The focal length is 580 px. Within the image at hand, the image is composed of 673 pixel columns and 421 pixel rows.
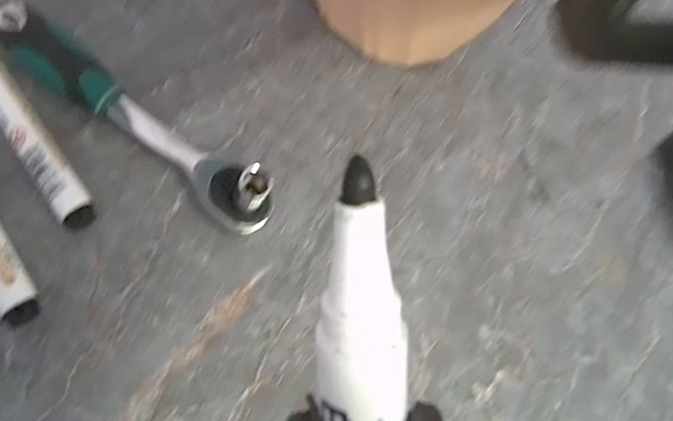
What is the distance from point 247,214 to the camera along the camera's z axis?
271 millimetres

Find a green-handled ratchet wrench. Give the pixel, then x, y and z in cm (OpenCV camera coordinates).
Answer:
(128, 119), at (-9.7, -4.1, 27.5)

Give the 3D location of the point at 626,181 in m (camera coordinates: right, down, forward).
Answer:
(0.173, -0.018, 0.348)

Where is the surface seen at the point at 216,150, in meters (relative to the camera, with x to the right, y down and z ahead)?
(-0.059, -0.029, 0.290)

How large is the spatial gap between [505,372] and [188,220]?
16.5 cm

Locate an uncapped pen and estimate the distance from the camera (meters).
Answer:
(359, 315), 0.085 meters

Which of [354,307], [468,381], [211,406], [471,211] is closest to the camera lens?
[354,307]

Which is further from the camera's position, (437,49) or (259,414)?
(437,49)

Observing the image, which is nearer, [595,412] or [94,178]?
[94,178]

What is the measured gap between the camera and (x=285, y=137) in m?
0.301

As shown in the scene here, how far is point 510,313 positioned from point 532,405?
40 millimetres

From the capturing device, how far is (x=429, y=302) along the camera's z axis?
11.64 inches

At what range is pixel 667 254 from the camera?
0.339m

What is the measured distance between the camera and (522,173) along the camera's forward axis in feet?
1.086

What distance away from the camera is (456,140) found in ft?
1.070

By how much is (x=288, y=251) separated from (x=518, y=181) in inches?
5.35

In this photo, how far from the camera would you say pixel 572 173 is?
1.114 ft

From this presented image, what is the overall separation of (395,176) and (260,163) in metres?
0.071

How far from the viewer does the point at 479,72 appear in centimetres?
34.4
